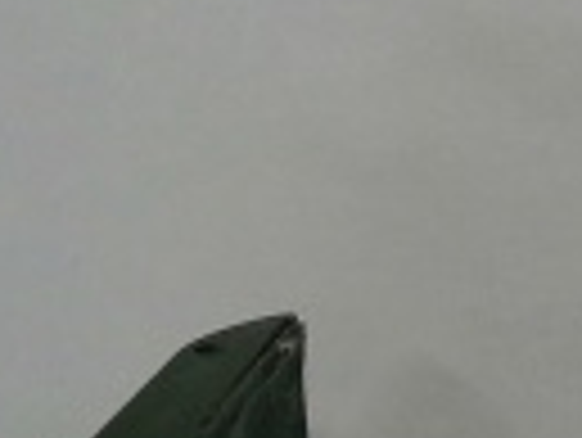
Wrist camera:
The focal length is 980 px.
Which is closer to the camera if you compare the point at <512, 282> and the point at <60, 182>?

Comparing the point at <512, 282> and the point at <60, 182>, the smaller distance from the camera belongs to the point at <512, 282>.

Could you estimate how much farther the point at <97, 142> is from the camera than the point at <507, 277>?

Depth-wise, the point at <97, 142> exceeds the point at <507, 277> by 1.1 inches.

Could you check if the point at <92, 426> is closer to the camera than 2.8 inches? Return a boolean.

False

How far is it from the point at <512, 282> over to the point at <92, 426>?

The distance from the point at <512, 282> to the point at <92, 426> is 2.0 inches.

Work out how far the point at <485, 209> is from the point at <97, 142>.

The real-world distance between the point at <485, 209> and the point at <97, 142> is approximately 2.1 inches.

depth from camera for the point at <539, 300>

From the lens, the point at <539, 300> is about 4.5 inches away.

What depth would a depth sensor at the camera report for the point at <485, 209>?

Looking through the camera, the point at <485, 209> is about 4.9 inches away.

How far apart, point to point, are the point at <507, 277> and the point at <60, 182>?

A string stretched from the point at <507, 277> to the point at <60, 182> would measure 2.4 inches.

